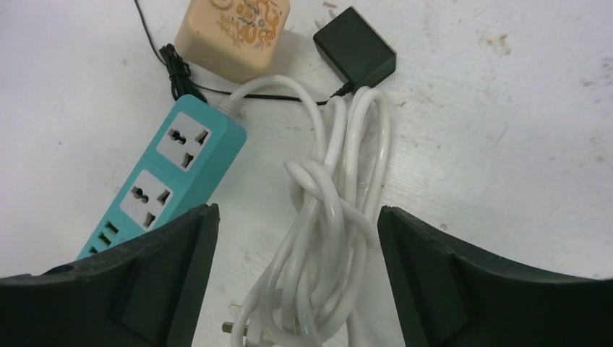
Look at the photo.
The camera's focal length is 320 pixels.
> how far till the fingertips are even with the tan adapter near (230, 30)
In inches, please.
Around 4.1 in to go.
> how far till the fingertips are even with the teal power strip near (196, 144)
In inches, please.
Around 2.9 in to go.
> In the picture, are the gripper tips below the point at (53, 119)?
Yes.
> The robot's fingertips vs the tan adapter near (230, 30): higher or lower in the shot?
The robot's fingertips are lower in the shot.
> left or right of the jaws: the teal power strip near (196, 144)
Left!
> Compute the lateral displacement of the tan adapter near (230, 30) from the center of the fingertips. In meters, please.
Approximately 0.041 m to the left.
